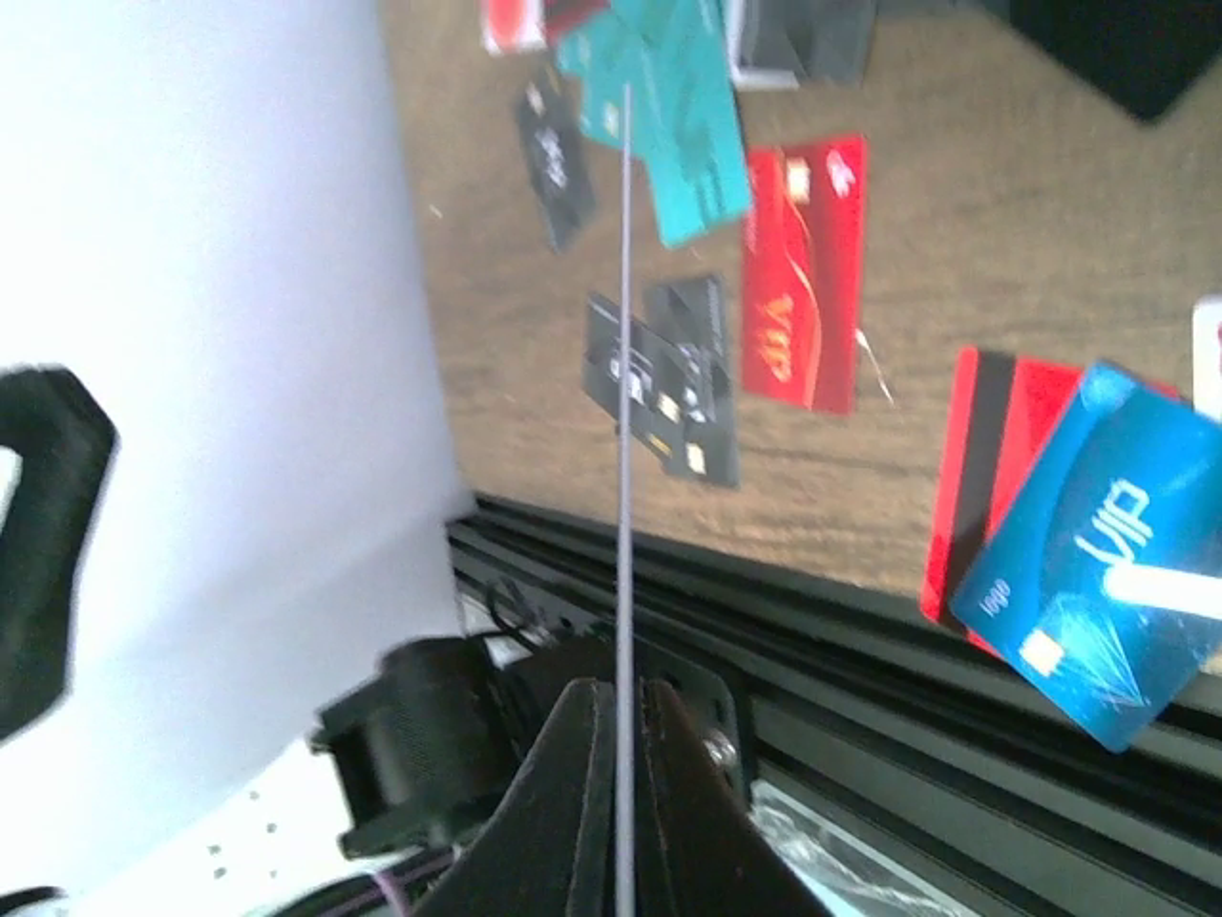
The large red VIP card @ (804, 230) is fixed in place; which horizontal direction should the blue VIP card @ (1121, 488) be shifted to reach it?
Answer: left
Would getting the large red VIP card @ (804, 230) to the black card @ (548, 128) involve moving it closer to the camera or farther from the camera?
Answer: farther
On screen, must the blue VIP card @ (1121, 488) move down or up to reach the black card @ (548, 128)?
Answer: up
